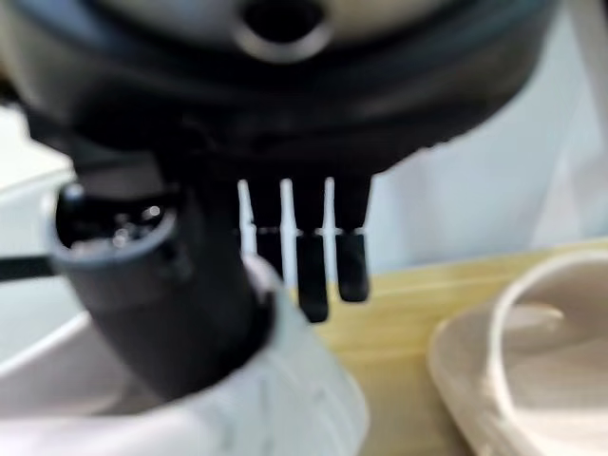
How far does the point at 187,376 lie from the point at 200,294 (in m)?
0.023

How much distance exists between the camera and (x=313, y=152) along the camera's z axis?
0.062 m

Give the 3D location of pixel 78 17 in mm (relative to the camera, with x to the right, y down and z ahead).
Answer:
(-31, -30, 39)

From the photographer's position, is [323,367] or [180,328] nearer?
[180,328]

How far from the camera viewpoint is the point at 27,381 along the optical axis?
0.095m

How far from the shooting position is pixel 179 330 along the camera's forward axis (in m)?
0.063

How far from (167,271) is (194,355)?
2.4 centimetres

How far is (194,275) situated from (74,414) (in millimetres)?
88

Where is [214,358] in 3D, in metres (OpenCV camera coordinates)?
(-0.022, 0.030, 0.070)

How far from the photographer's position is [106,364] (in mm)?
105

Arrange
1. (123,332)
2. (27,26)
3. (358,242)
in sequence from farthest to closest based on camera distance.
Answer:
1. (358,242)
2. (123,332)
3. (27,26)

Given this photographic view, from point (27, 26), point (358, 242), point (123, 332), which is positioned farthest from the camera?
point (358, 242)

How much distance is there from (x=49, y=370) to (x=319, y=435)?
95 millimetres

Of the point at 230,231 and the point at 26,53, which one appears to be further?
the point at 230,231

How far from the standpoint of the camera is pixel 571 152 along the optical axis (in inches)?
9.28

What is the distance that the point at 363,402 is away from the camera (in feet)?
0.337

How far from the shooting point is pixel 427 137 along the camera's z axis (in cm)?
5.8

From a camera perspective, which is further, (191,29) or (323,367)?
(323,367)

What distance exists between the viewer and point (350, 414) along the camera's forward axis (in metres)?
0.092

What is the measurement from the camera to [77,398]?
10.2cm

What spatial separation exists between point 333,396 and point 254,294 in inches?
1.60

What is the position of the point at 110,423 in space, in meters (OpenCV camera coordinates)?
(-0.041, 0.039, 0.060)

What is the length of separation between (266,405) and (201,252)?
38 millimetres
